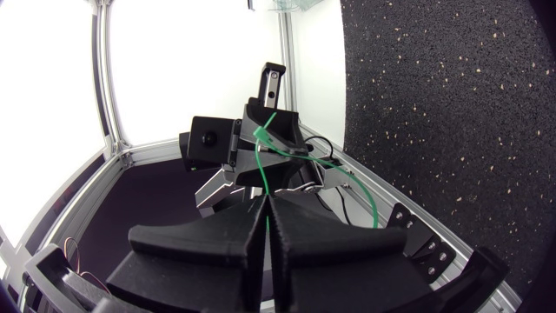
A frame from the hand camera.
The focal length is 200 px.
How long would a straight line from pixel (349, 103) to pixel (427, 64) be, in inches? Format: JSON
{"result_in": 9.1}

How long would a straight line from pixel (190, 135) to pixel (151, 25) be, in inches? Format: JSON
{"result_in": 27.7}

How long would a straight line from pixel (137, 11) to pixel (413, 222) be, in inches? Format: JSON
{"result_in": 41.4}

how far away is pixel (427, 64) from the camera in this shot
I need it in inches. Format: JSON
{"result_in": 8.1}

